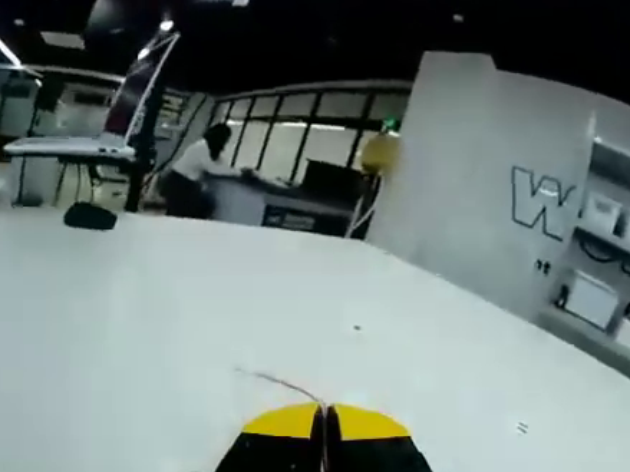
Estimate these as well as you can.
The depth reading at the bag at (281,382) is 8.6 inches.
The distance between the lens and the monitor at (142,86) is 18.7 inches.
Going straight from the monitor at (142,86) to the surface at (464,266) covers 98.7 inches.
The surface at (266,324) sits 12.1 inches from the camera.
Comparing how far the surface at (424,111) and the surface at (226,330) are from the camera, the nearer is the surface at (226,330).
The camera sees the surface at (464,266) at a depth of 92.0 inches.
